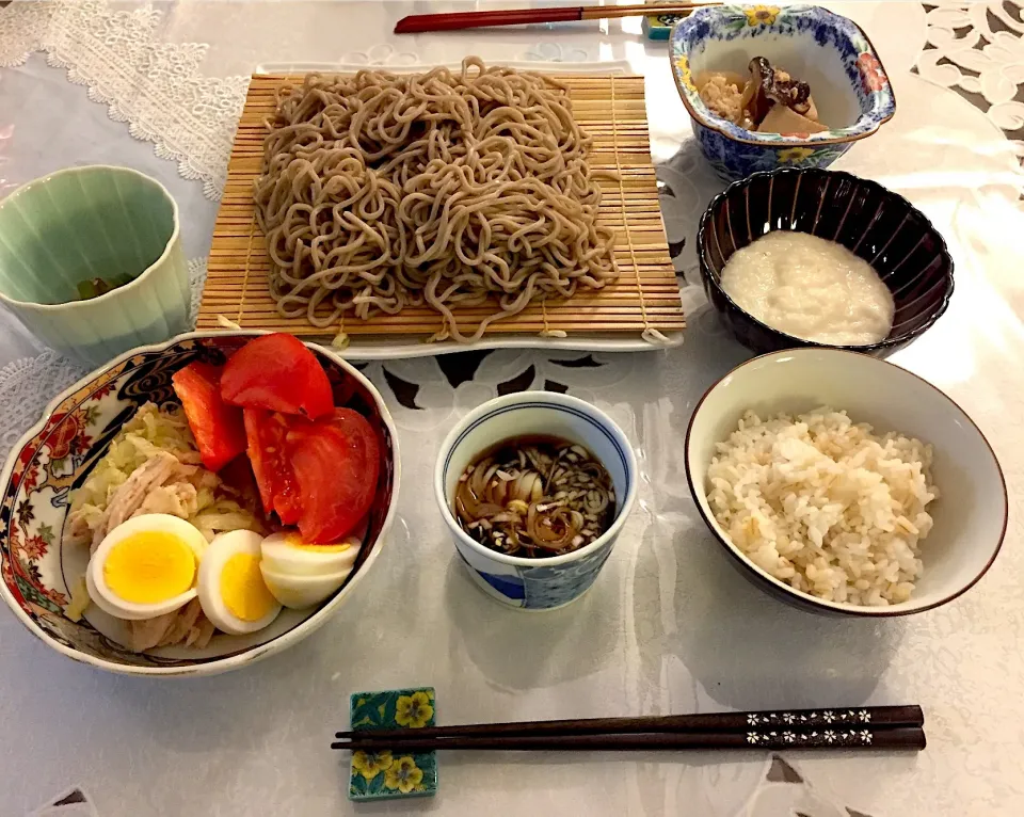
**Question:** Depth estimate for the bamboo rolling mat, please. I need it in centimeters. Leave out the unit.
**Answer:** 46.6

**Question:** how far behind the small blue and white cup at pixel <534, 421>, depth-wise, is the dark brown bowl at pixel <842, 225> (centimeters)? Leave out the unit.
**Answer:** 9.0

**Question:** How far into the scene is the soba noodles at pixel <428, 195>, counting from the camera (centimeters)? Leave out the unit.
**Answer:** 46.7

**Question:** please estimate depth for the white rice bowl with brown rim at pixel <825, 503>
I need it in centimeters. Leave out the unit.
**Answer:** 37.9

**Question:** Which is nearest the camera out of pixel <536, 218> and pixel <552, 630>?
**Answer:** pixel <552, 630>

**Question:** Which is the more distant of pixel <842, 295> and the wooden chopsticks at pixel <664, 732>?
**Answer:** pixel <842, 295>

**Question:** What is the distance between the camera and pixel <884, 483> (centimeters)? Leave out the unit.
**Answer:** 38.4

